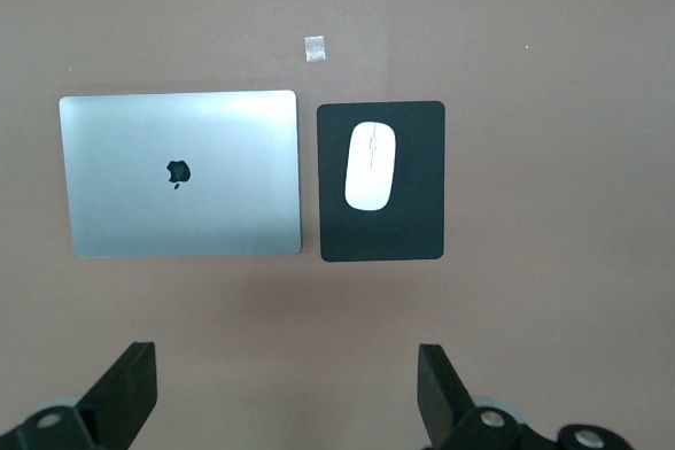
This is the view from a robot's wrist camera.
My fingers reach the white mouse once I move 0.082 metres to the right, 0.070 metres up and 0.413 metres forward.
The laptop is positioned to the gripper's left.
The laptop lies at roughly 0.569 metres from the camera.
